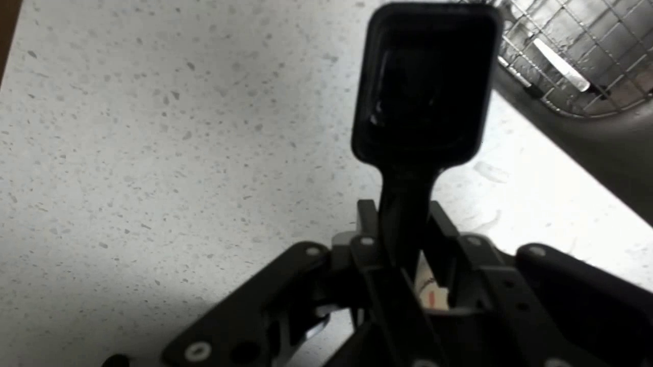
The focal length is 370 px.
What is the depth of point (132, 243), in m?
0.235
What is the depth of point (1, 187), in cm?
20.9
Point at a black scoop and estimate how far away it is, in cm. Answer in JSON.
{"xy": [428, 84], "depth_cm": 12.2}
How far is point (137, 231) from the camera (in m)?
0.229
